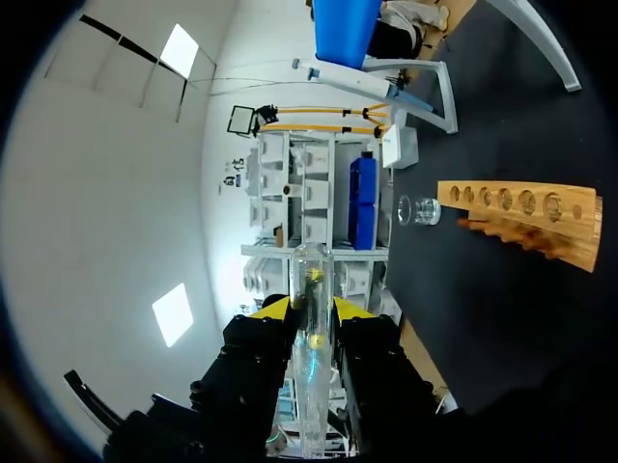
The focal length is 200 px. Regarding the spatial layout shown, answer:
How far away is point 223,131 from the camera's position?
89.89 inches

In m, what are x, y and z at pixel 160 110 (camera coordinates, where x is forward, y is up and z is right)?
(1.393, 1.176, -1.559)

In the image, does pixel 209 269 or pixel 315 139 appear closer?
pixel 315 139

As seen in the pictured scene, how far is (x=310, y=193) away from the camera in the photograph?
175.3cm

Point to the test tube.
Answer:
(312,377)

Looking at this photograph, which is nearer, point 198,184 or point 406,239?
point 406,239

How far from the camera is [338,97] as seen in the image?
2.129 metres

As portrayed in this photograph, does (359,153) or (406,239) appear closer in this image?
(406,239)

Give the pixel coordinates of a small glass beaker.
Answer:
(417, 210)

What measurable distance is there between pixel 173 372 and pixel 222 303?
53.76 inches

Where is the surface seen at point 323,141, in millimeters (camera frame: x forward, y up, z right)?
(2081, 911, 117)

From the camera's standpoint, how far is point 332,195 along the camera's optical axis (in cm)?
180.9

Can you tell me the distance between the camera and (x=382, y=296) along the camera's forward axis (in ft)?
6.649

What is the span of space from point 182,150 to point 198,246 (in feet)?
4.125

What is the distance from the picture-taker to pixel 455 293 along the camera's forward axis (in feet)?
0.988

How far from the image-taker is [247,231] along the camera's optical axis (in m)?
2.490

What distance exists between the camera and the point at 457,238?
31.3 centimetres

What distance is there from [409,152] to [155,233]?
219.3 cm

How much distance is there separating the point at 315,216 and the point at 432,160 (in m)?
1.588
